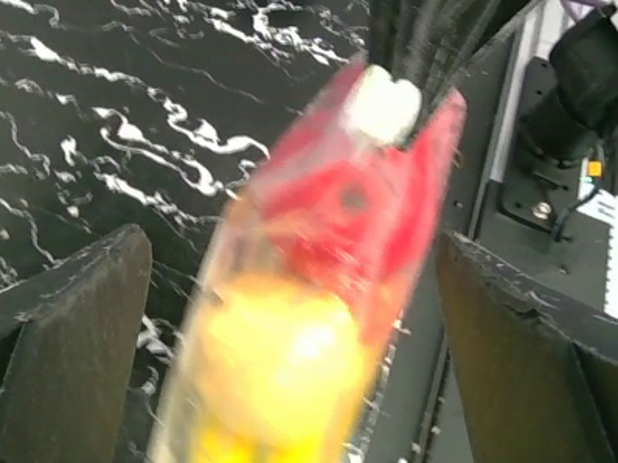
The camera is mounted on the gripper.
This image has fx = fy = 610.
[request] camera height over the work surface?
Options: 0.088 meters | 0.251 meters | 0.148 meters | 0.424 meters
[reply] 0.424 meters
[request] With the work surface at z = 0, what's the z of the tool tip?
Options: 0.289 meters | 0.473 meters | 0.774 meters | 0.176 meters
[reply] 0.289 meters
